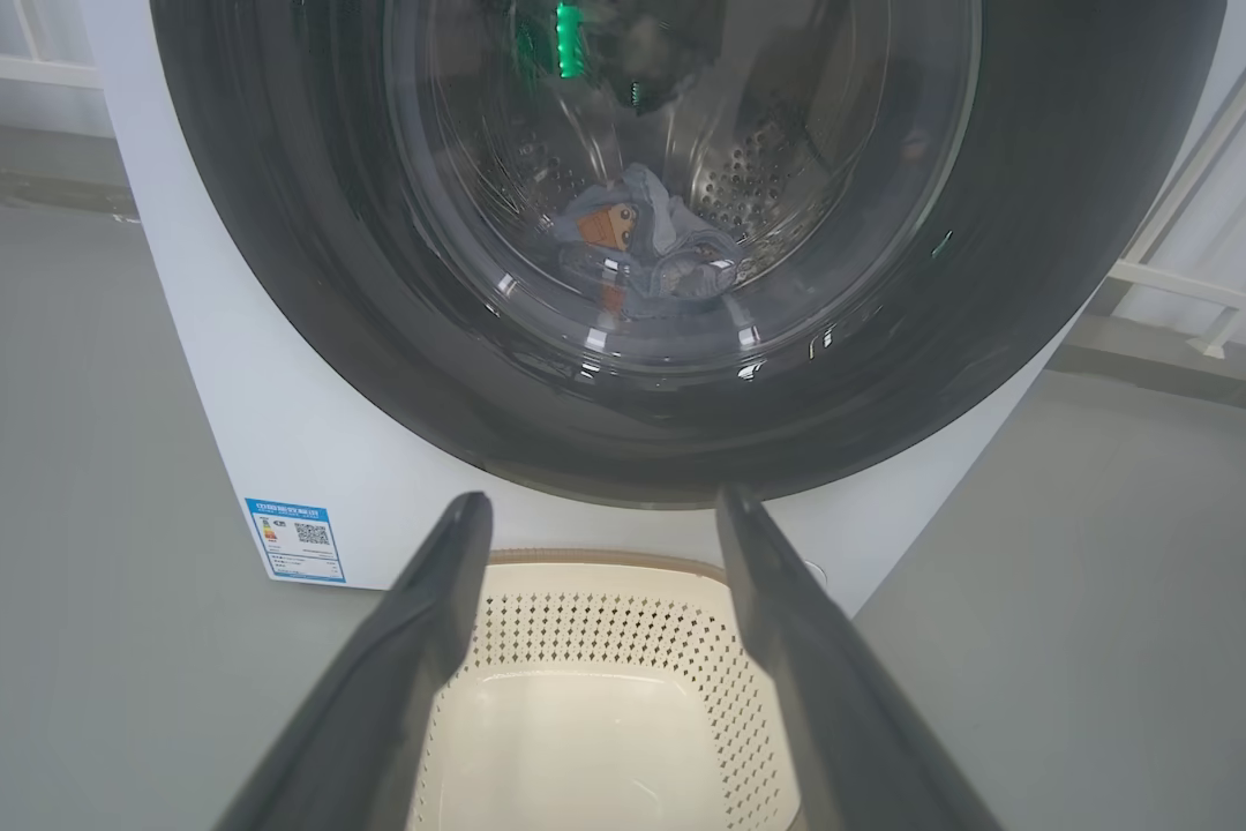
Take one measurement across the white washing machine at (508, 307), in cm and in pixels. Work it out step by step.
True size ~ 53.0 cm
Edge pixels: (170, 307), (1079, 307)
Size in pixels = 1079 - 170 = 909 px
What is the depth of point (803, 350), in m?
0.36
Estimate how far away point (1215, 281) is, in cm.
104.6
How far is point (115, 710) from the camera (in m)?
0.41
